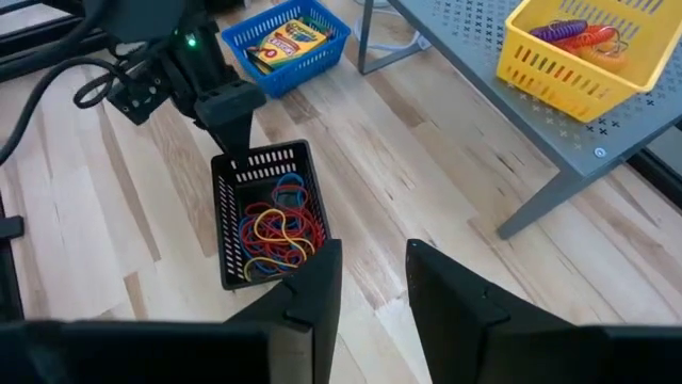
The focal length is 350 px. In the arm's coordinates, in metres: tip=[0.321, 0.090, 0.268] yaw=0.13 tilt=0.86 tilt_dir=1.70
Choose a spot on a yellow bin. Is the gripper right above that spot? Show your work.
Yellow bin: pixel (565, 80)
Going straight down, the gripper lands at: (353, 343)
Error right in the picture ~ 0.168 m
Error up in the picture ~ 0.175 m
Picture right, in the arm's axes = (cos(yaw), sin(yaw)) = (cos(0.13), sin(0.13)) = (0.992, 0.130)
Picture up, in the arm's axes = (-sin(yaw), cos(yaw)) = (-0.130, 0.992)
Move = error right * picture right + error up * picture up = 0.168 * (0.992, 0.130) + 0.175 * (-0.130, 0.992) = (0.144, 0.195) m
Target = tip + move = (0.321, 0.090) + (0.144, 0.195) = (0.465, 0.285) m
Length of the move = sqrt(0.144**2 + 0.195**2) = 0.242 m
Lined up (within 0.02 m)? 0.242 >= 0.02, so no
